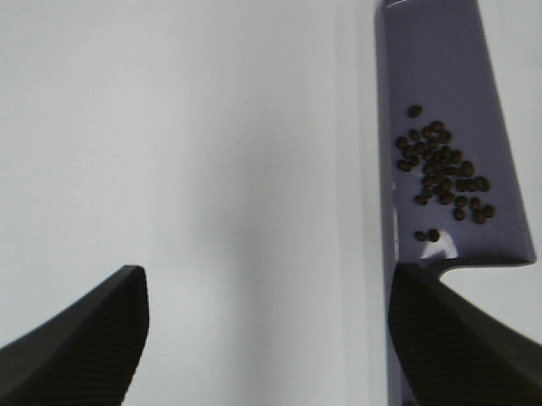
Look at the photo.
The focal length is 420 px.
left-right and up-down from the gripper axis to the dustpan at (432,68)	right 5 in; up 2 in
forward gap from the jaw tips along the approach axis to the dustpan at (432,68)	9 in
